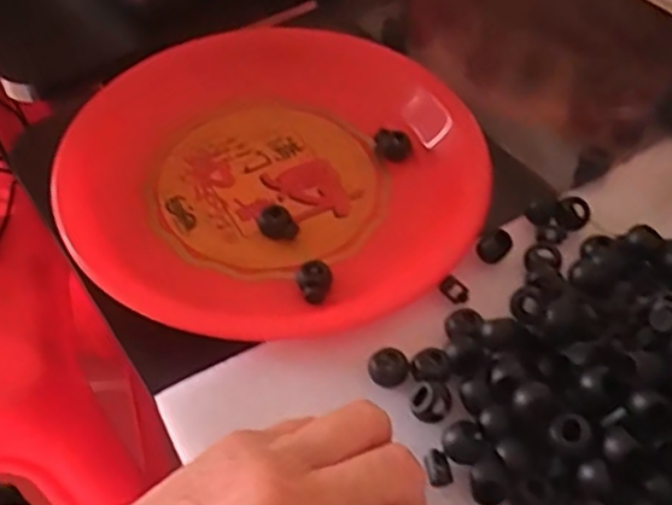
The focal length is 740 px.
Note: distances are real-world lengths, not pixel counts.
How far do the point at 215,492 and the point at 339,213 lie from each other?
0.20m

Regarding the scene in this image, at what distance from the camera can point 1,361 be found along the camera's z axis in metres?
0.64

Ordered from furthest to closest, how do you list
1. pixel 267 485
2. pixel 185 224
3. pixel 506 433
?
pixel 185 224, pixel 506 433, pixel 267 485

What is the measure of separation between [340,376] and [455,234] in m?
0.10

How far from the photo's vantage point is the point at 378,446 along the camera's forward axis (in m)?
0.26

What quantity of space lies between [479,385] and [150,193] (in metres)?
0.21

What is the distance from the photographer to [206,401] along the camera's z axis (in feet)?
1.08

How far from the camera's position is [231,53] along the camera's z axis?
0.47 m

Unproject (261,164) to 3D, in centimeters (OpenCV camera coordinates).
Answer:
(-4.4, -5.1, 43.1)

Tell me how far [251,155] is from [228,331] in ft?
0.44

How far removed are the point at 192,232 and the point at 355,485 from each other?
0.20 metres

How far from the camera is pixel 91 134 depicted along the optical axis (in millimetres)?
422

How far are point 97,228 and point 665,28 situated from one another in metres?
0.39

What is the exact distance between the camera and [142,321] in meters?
0.34

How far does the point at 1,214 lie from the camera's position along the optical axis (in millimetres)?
776

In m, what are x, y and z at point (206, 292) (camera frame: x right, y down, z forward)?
(-0.064, 0.020, 0.363)

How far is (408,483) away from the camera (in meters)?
0.25

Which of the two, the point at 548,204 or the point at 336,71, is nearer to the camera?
the point at 548,204

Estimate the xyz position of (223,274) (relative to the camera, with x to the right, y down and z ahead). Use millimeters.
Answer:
(-58, 12, 380)

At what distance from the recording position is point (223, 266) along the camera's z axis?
1.263 feet

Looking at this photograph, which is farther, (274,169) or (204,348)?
(274,169)

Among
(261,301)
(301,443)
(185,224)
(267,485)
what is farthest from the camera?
(185,224)

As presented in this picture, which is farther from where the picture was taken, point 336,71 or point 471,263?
point 336,71
